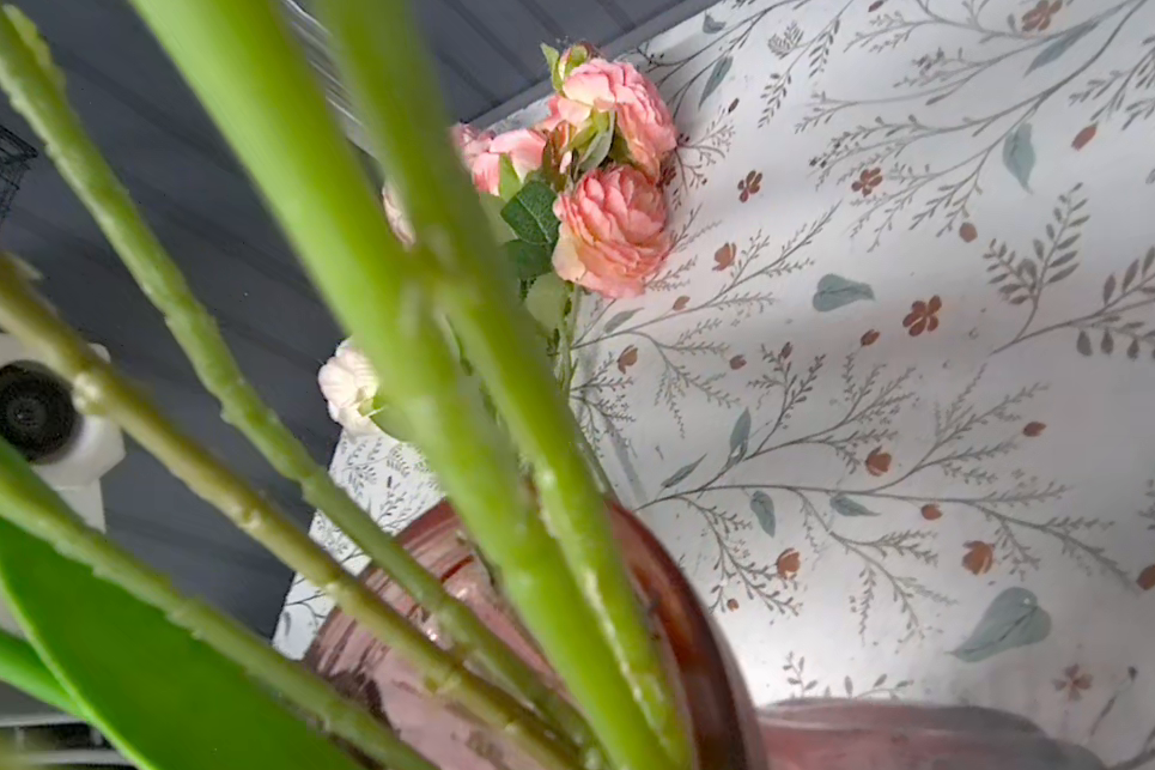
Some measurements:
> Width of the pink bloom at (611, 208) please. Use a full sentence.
From the image, the width of the pink bloom at (611, 208) is estimated at 2.4 in.
